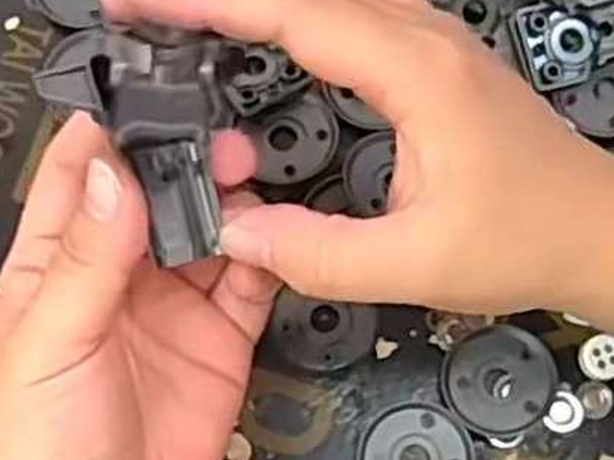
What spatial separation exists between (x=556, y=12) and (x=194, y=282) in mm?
190

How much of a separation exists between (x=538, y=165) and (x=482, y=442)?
0.14 m

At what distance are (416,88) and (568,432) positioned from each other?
6.79 inches

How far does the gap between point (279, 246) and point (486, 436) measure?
14.6cm

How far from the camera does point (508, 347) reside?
0.38 m

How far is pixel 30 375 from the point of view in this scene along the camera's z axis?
0.891 feet

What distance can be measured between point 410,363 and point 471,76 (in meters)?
0.15

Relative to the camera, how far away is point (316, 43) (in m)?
0.26

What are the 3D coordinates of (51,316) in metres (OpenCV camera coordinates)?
(-0.069, 0.023, 0.269)

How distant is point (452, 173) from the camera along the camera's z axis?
0.26 meters

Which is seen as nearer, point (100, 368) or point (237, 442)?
point (100, 368)

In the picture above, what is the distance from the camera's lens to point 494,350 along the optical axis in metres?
0.38

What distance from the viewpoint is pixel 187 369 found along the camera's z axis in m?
0.31

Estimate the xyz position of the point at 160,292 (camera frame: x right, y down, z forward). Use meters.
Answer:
(-0.046, 0.020, 0.313)

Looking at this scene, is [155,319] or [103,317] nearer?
[103,317]

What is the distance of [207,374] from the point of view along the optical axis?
311 millimetres

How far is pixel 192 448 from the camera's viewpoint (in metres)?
0.30

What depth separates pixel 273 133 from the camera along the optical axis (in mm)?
405

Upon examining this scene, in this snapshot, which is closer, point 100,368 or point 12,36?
point 100,368

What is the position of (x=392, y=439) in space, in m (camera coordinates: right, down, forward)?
(0.032, 0.080, 0.369)

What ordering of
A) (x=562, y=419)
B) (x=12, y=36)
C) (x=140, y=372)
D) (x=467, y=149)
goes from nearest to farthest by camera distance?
1. (x=467, y=149)
2. (x=140, y=372)
3. (x=562, y=419)
4. (x=12, y=36)

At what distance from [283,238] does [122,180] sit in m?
0.04

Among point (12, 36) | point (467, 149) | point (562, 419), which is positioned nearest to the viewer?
point (467, 149)
